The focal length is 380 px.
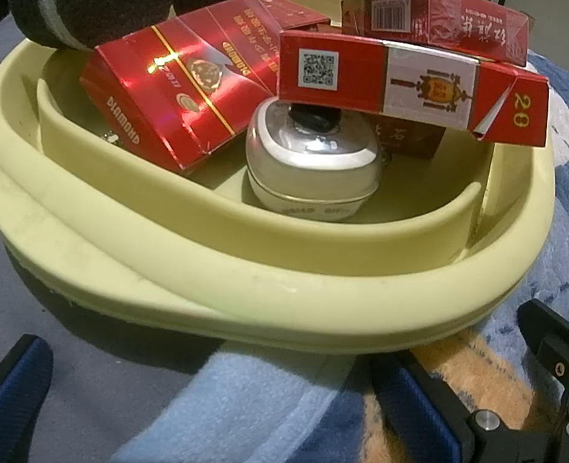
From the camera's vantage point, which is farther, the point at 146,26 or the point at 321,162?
the point at 146,26

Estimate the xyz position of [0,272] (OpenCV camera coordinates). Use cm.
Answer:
(-9.5, 1.4, 10.0)

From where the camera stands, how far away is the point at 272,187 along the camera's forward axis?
0.110 meters

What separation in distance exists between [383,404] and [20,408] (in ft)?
0.321

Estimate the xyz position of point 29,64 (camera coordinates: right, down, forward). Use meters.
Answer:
(-0.106, -0.074, 0.123)

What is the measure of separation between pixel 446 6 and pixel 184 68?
96 mm

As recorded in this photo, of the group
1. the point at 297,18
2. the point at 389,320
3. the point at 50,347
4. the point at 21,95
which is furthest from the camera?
the point at 297,18

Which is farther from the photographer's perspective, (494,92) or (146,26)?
(146,26)

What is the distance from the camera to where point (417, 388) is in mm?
83

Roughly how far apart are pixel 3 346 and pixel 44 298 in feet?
0.069

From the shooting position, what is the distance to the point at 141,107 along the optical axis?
4.44 inches

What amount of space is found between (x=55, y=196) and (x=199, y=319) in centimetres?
4.6

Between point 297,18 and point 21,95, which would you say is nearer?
point 21,95

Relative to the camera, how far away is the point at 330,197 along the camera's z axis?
110 mm

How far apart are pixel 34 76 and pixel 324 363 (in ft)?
0.505

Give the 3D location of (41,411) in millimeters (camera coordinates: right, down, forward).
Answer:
(-65, 52, 80)

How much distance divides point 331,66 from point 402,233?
0.046 meters

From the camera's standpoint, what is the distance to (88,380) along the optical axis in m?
0.089

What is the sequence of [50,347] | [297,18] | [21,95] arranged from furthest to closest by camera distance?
[297,18] > [21,95] > [50,347]

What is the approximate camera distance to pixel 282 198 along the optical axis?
0.111 meters

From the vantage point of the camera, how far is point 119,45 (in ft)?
0.370

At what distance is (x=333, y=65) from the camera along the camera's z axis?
9.3cm

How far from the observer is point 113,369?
9.3cm
